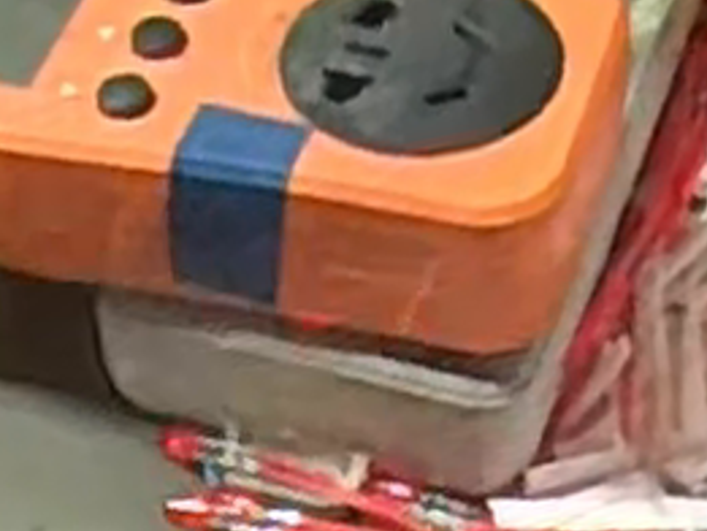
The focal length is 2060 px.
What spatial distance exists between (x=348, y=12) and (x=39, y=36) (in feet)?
0.164

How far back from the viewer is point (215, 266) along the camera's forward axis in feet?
1.061

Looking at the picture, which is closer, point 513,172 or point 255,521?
point 513,172

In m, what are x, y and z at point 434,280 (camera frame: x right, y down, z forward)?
(0.012, 0.002, 0.309)

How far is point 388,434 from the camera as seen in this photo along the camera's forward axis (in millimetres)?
337

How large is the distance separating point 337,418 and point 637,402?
0.051 meters

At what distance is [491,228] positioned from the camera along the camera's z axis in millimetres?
303

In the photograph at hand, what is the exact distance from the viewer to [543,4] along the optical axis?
332 mm

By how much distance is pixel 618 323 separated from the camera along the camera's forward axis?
1.192 feet

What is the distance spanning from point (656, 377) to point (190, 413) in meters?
0.079

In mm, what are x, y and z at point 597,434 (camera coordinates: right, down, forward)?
(40, 28, 344)

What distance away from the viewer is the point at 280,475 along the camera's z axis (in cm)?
34.7

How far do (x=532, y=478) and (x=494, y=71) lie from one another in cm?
6.8

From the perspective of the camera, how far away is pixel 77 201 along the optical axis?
1.054 ft

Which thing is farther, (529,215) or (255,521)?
(255,521)

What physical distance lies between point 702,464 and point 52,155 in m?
0.117

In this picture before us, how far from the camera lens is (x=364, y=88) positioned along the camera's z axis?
320 mm

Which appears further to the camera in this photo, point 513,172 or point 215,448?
point 215,448

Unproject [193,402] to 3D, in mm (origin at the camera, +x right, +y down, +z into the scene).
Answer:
(-27, 23, 352)

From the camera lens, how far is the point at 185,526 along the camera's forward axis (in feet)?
1.126

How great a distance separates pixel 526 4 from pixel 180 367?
0.083 meters
